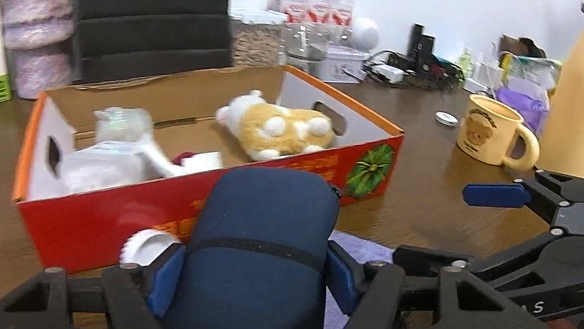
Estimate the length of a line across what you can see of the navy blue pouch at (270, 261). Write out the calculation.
True span ≈ 5.6 cm
Endpoints: (186, 250), (324, 268)
Span in pixels = √((324 - 186)² + (268 - 250)²) = 139 px
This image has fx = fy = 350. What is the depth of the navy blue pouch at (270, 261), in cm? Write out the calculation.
Distance from the camera = focal length × true span / span in pixels = 350 × 5.6 / 139 = 14.1 cm
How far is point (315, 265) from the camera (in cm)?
12.9
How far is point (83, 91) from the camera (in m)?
0.366
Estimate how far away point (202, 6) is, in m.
0.528
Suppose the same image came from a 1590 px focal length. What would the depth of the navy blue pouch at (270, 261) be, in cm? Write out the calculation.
Distance from the camera = focal length × true span / span in pixels = 1590 × 5.6 / 139 = 64.1 cm
